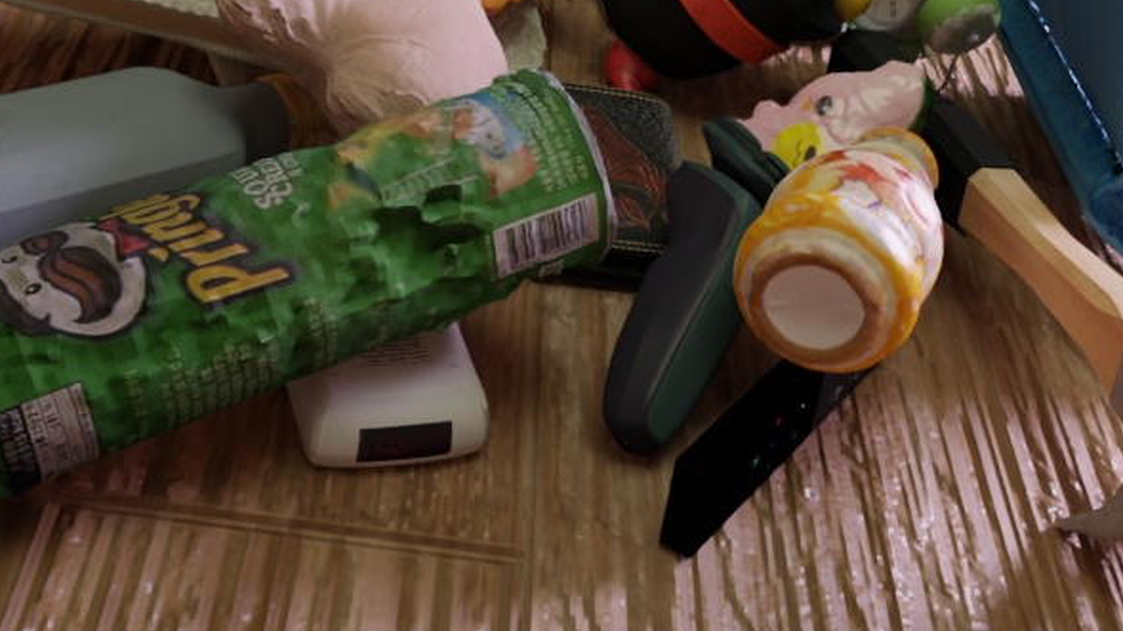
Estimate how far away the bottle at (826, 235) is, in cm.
60.5
